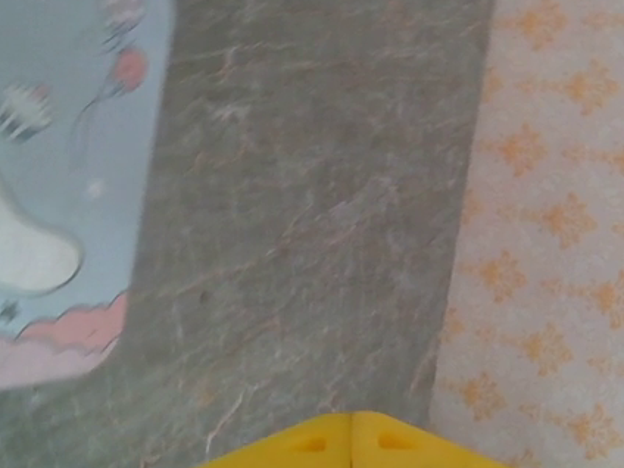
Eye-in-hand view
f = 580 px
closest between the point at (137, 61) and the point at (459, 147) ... the point at (137, 61)
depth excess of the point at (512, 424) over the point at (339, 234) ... 21.2 cm
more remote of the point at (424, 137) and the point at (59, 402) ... the point at (424, 137)
